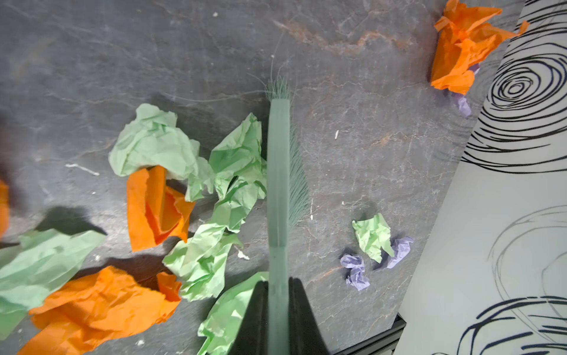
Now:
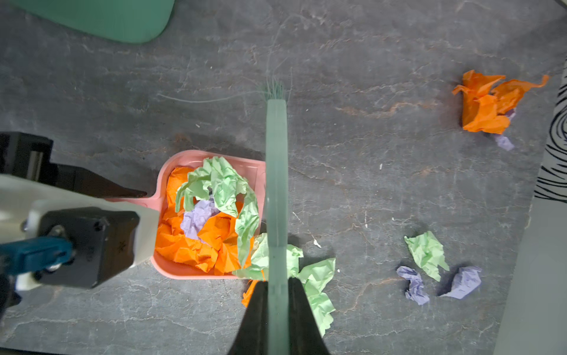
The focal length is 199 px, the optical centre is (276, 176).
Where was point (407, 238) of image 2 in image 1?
[355, 222]
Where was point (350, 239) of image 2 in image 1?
[290, 238]
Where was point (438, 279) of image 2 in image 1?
[379, 260]
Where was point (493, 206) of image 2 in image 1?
[432, 174]
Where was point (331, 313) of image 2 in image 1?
hidden
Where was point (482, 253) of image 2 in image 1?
[414, 221]
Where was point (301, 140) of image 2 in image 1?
[205, 83]
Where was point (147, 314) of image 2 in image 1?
out of view
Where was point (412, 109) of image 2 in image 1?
[384, 47]
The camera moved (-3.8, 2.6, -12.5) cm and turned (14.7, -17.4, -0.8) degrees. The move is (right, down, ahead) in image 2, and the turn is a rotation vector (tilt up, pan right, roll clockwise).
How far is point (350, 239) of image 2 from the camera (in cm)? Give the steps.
In image 1: (290, 238)
Lens distortion: small
Without the rotation = (290, 238) rotated by (-14.7, 17.4, 0.8) degrees = (359, 309)
Shift in y = 309 - 239 = 70 px
Pixels from centre = 309 - 176 = 133 px
Depth = (focal length * move down - pixels from centre * move ahead) / shift = (199 * 2.6 - 133 * (-12.5)) / 70 = (517.4 - (-1662.5)) / 70 = 2179.9 / 70 = 31.1 cm
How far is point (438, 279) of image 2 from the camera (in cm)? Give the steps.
In image 1: (379, 260)
Lens distortion: small, but non-square pixels can throw off triangulation
Depth ~ 31.9 cm
